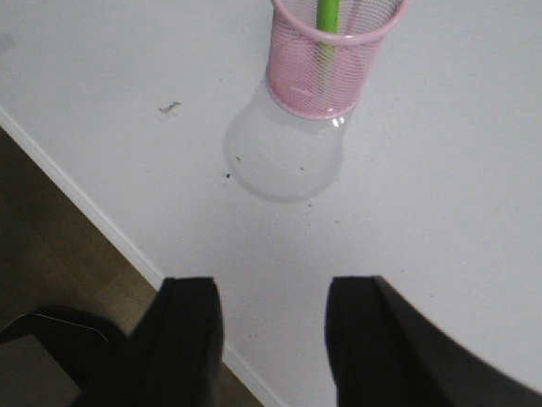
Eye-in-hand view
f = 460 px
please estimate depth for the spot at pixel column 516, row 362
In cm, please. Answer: 31 cm, roughly.
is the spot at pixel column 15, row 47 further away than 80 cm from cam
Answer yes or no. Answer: no
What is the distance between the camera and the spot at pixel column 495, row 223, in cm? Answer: Somewhere near 35 cm.
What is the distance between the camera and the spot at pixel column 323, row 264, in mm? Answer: It's roughly 328 mm from the lens.
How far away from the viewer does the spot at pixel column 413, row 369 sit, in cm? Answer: It's 8 cm away.
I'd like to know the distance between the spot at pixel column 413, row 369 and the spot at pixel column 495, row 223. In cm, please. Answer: I get 30 cm.
